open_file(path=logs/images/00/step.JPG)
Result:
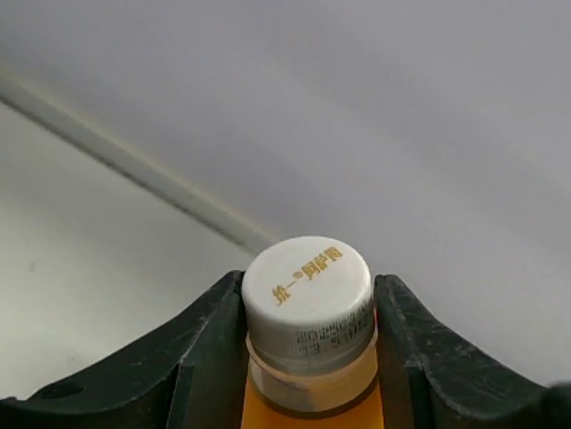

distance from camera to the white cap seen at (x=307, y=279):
129 mm.
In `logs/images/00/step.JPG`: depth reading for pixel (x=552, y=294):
614 mm.
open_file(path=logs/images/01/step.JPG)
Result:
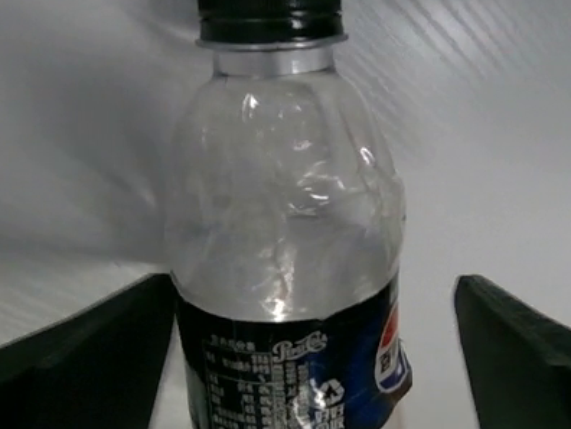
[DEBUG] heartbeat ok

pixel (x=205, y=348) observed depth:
124 mm.
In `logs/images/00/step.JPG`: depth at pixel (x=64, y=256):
550 mm.
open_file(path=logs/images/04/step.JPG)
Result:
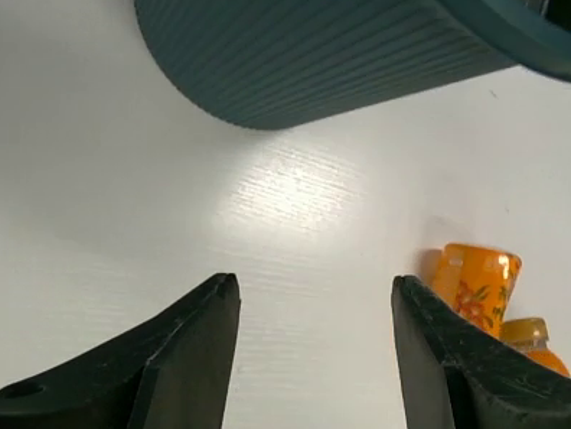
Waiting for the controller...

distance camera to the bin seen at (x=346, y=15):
203 mm.
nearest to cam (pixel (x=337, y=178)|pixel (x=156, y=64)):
Pixel (x=156, y=64).
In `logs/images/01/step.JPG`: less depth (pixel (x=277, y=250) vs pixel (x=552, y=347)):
Pixel (x=552, y=347).
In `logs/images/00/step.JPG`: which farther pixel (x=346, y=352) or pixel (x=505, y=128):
Pixel (x=505, y=128).
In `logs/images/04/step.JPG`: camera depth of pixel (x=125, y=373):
84 mm.
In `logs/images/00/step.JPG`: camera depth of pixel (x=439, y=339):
95 mm.
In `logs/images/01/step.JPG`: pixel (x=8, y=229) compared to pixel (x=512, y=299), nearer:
Pixel (x=512, y=299).
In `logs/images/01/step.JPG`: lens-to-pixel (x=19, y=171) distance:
139 mm.
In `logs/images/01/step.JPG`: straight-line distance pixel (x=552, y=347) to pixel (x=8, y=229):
127 mm.
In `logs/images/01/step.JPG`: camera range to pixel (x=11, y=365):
89 mm.
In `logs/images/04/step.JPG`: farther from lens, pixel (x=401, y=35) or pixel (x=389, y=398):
Pixel (x=389, y=398).
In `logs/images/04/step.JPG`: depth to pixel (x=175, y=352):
95 mm.
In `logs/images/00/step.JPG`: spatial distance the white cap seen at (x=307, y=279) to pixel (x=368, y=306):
15 mm.
